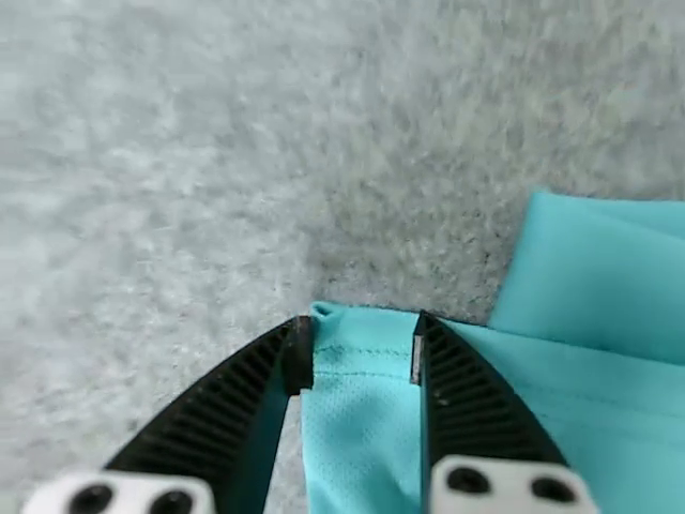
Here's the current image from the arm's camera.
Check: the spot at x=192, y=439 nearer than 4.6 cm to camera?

No

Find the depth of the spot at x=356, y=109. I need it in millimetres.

About 123 mm

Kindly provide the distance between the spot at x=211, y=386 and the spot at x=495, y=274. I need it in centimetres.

About 7.9 cm

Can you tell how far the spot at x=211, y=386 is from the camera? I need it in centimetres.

About 10.1 cm

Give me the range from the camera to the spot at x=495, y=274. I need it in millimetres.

About 131 mm

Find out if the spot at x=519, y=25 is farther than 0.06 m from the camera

Yes

